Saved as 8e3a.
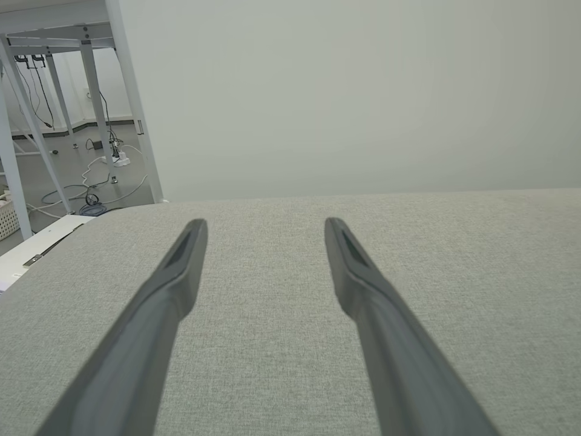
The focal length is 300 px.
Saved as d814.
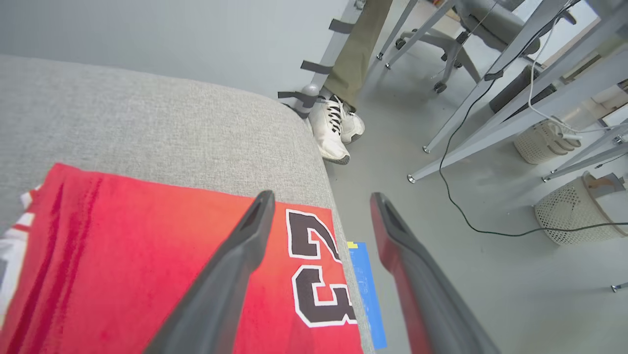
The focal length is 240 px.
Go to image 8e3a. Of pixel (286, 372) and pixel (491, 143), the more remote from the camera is pixel (491, 143).
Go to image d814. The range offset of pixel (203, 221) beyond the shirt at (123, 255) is 3.8 centimetres.
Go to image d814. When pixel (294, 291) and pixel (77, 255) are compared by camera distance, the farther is pixel (294, 291).
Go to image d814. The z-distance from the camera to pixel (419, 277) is 6.8 centimetres.
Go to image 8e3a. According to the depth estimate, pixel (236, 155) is 71.4 centimetres from the camera.
